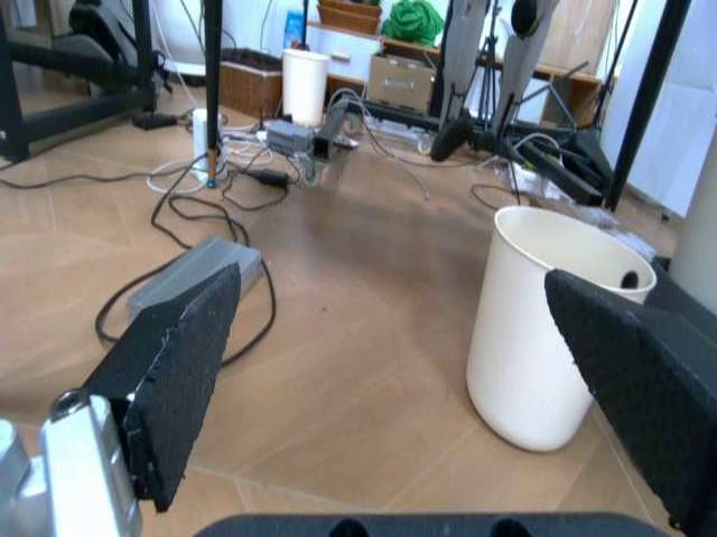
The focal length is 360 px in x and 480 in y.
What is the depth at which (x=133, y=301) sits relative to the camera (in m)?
0.634

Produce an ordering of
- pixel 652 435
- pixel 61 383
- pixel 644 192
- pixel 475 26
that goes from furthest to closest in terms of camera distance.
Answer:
pixel 644 192, pixel 475 26, pixel 61 383, pixel 652 435

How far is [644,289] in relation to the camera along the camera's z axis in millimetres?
508

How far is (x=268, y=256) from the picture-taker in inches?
35.77

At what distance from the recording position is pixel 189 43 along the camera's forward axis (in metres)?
2.194

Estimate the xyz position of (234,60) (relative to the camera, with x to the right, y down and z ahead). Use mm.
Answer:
(-652, -830, 1921)

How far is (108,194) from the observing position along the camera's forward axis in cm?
102.1

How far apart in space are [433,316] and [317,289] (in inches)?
10.62

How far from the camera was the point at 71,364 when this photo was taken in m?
0.571

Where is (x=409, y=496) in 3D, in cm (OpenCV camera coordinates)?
(7.3, 23.6, 49.9)

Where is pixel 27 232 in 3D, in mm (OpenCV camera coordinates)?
(-759, -62, 822)

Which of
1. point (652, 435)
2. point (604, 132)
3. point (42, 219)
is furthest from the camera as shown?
point (604, 132)

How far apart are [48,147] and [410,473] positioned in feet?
4.590

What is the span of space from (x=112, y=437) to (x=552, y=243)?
0.690 meters

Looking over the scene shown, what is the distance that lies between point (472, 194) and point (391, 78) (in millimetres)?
787

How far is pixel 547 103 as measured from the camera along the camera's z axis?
2.279m

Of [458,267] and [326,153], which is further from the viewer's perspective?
[326,153]

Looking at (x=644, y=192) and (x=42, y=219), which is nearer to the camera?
(x=42, y=219)

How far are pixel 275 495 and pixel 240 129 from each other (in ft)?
4.897

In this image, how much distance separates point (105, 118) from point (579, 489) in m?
1.733

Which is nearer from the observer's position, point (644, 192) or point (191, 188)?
point (191, 188)

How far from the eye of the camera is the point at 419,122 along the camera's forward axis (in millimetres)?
1849

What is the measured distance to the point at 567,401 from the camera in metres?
0.523
